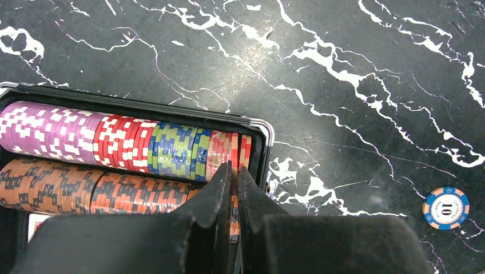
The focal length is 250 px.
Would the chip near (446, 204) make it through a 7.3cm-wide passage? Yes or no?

Yes

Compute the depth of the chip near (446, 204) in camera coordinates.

21.9cm

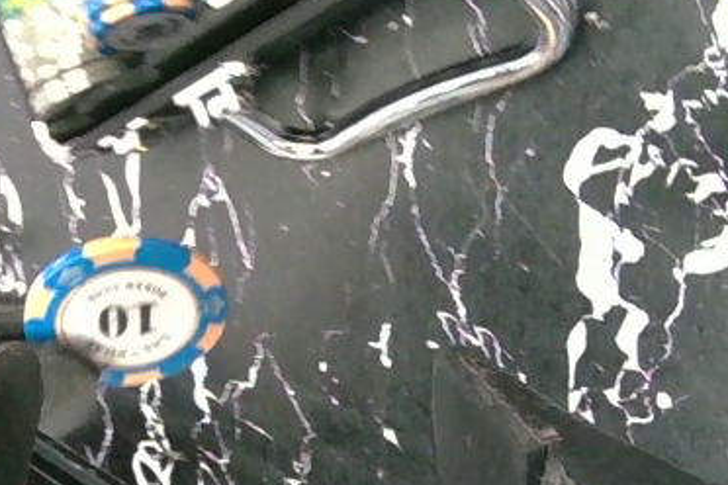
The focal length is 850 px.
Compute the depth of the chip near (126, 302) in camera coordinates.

16.5cm

